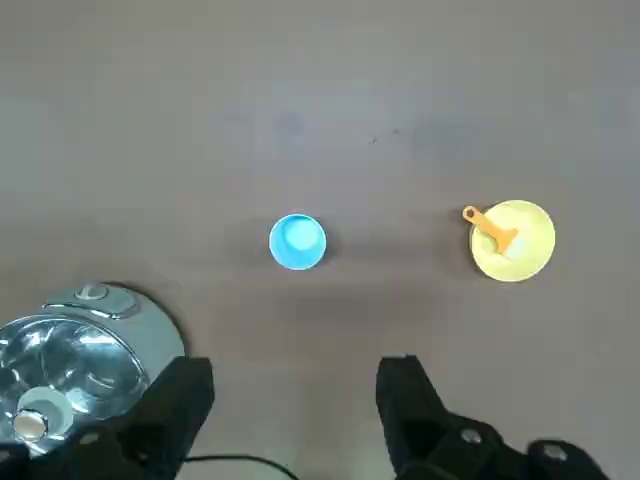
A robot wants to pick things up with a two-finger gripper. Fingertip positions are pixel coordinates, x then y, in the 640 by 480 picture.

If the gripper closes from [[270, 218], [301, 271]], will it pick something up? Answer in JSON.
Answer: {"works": true}

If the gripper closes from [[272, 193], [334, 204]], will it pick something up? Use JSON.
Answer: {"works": false, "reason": "misses"}

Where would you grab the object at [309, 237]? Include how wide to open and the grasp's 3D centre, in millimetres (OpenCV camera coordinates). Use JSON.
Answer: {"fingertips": [[266, 244], [329, 251]], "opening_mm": 90, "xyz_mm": [-36, 6, 549]}

